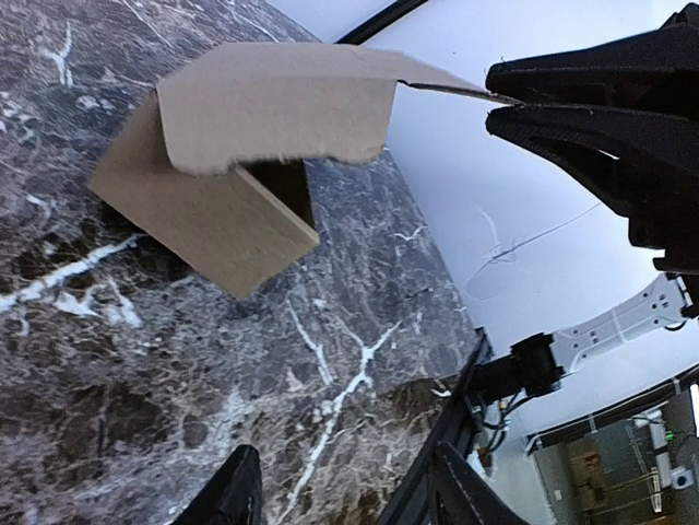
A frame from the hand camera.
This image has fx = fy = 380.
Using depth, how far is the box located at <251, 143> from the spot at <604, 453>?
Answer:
It comes to 522.8 centimetres.
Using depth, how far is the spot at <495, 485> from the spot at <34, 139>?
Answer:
It comes to 61.8 centimetres.
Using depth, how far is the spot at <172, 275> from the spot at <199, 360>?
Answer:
It comes to 4.9 centimetres.
